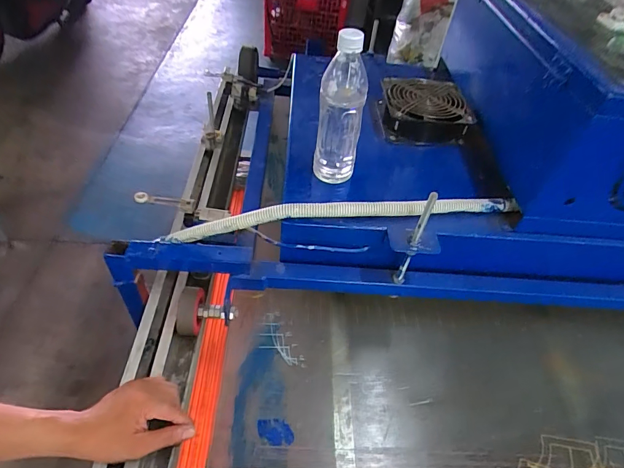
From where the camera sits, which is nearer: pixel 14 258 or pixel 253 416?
pixel 253 416

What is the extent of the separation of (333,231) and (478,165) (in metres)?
0.30

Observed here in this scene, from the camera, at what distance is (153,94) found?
2.40m

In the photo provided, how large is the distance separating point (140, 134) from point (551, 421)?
230.6 cm

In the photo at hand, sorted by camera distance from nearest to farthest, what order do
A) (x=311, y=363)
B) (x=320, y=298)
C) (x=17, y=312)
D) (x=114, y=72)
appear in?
1. (x=311, y=363)
2. (x=320, y=298)
3. (x=17, y=312)
4. (x=114, y=72)

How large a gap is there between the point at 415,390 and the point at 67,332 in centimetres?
136.1

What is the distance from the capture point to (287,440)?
0.50m

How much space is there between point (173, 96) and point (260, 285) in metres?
2.26

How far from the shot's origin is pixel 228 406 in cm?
52.2

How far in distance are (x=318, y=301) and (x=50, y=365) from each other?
3.915 ft

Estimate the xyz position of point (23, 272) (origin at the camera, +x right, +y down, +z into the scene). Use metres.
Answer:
(-1.138, 0.151, 1.517)

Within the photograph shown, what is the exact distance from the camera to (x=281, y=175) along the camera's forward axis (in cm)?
87.6

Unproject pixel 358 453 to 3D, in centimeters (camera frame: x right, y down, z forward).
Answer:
(6.1, 28.6, 50.2)

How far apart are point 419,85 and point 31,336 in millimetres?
1536

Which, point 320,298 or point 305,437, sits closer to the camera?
point 305,437

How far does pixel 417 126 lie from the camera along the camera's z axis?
67.1 centimetres

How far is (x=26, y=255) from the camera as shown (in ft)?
5.14

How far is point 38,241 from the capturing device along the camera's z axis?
1635mm

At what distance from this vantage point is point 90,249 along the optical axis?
1664 mm

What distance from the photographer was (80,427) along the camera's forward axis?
0.41 meters

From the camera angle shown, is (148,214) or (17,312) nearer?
(17,312)

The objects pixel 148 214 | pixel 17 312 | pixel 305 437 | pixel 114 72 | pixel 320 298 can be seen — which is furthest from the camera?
pixel 114 72

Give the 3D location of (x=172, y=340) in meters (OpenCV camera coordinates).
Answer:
(-0.201, 0.153, 0.554)
